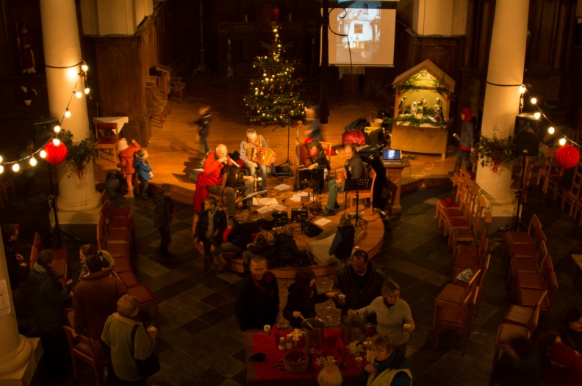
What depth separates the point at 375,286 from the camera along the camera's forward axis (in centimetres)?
741

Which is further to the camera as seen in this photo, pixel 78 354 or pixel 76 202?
pixel 76 202

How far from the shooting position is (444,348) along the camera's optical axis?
328 inches

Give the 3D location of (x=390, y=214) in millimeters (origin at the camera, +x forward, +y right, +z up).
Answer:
(12188, 1666, -363)

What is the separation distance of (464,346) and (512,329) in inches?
24.5

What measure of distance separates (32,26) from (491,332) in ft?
39.1

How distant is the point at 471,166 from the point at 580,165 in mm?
1854

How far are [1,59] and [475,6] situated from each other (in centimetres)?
1012

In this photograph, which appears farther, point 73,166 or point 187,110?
point 187,110

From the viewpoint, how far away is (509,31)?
10.6 m

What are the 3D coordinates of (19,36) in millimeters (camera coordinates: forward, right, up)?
(15633, -5827, 3367)

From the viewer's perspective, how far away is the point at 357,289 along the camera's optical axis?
743 cm

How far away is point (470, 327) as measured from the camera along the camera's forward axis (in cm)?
876

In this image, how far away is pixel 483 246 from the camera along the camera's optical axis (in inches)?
376

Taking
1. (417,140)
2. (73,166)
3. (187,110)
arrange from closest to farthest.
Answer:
(73,166), (417,140), (187,110)

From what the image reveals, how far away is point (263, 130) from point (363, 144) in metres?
3.92

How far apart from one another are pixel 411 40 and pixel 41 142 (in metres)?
8.69

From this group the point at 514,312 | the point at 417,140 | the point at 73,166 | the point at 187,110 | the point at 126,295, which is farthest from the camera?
the point at 187,110

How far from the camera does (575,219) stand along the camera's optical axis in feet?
39.3

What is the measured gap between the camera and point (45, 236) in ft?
36.8

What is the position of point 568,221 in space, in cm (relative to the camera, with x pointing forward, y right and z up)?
(1190, 453, -47)

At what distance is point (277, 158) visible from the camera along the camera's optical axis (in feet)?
47.4

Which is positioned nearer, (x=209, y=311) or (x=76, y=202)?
(x=209, y=311)
